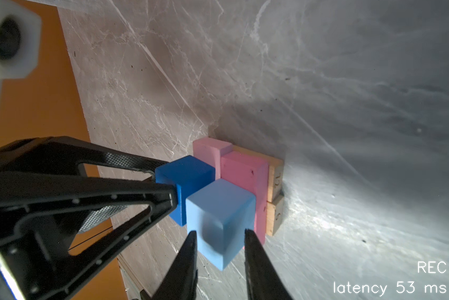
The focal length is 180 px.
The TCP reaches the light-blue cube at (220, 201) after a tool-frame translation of 0.1 cm right, 1.3 cm up and 1.3 cm forward.
